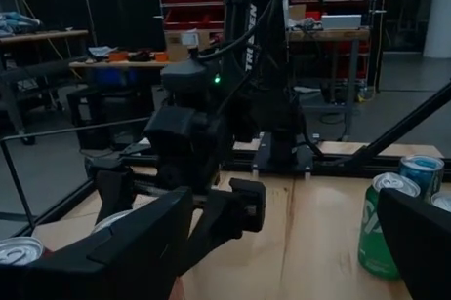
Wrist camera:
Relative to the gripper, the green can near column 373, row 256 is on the right.
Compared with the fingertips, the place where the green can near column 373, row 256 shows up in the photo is lower.
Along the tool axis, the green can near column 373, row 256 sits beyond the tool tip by 227 mm.
